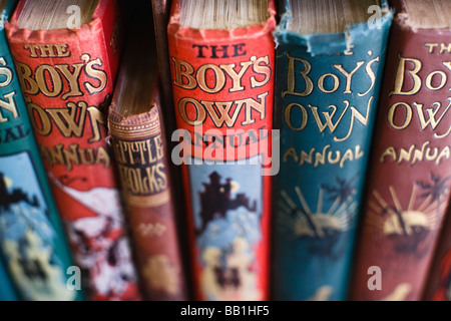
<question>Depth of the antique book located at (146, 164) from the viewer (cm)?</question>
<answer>Around 37.6 cm</answer>
